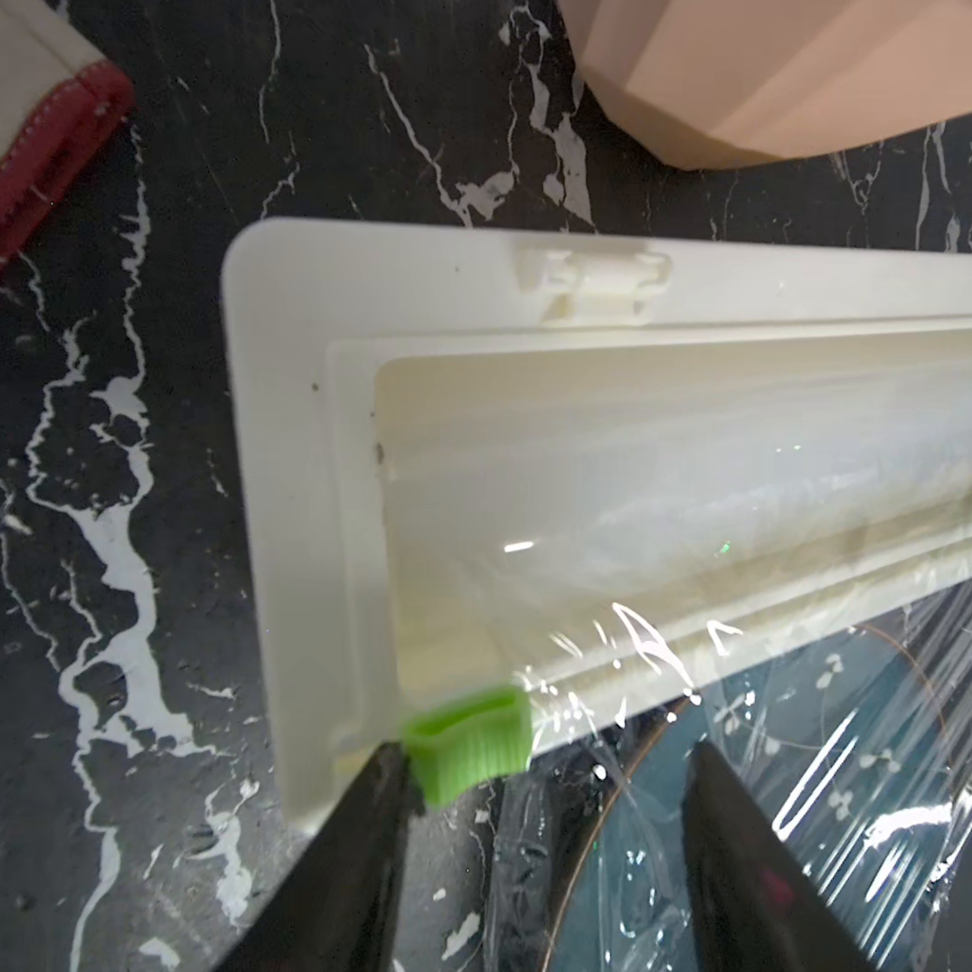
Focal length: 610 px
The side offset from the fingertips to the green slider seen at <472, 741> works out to 0.5 inches left.
